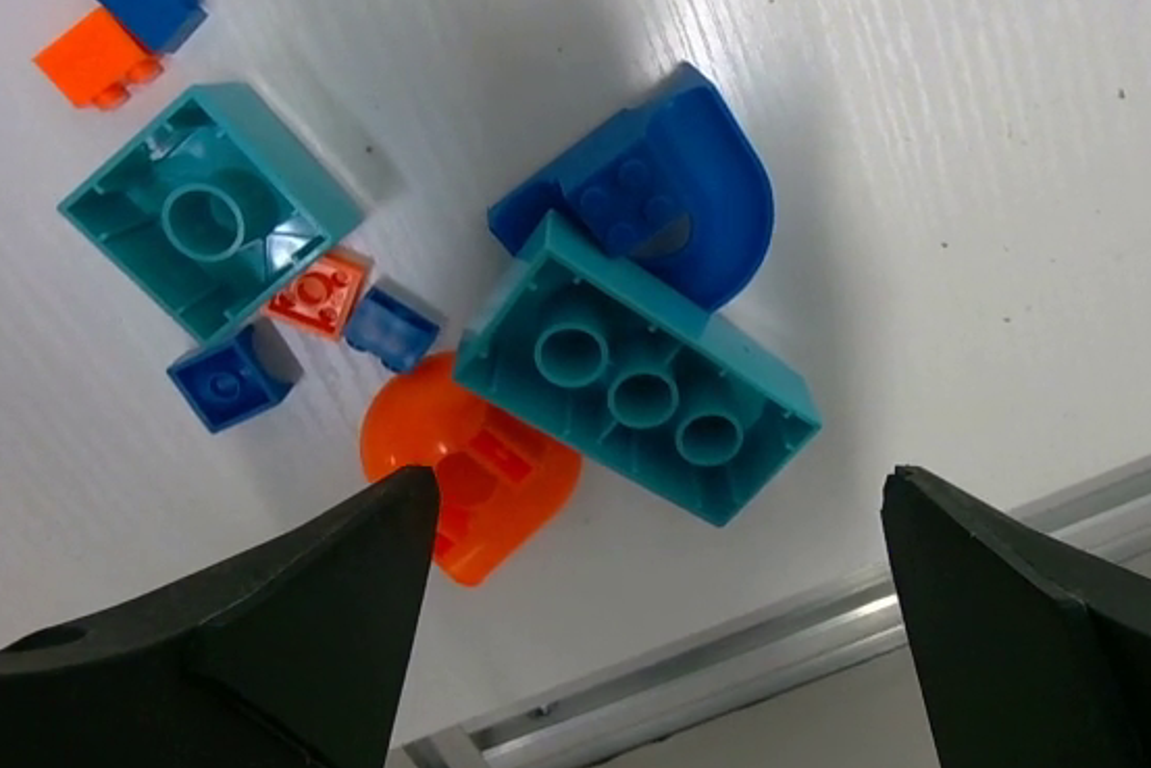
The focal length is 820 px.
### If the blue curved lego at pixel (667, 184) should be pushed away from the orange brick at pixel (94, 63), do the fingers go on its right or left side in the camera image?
Left.

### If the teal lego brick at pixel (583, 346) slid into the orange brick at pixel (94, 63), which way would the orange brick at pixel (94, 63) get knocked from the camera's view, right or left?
Left.

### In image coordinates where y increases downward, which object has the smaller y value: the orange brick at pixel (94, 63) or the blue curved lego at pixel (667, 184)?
The orange brick.

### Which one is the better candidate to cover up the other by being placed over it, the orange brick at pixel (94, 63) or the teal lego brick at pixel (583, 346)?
The teal lego brick.

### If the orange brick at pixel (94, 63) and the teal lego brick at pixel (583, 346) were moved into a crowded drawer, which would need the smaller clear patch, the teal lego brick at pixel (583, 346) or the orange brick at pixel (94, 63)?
The orange brick.

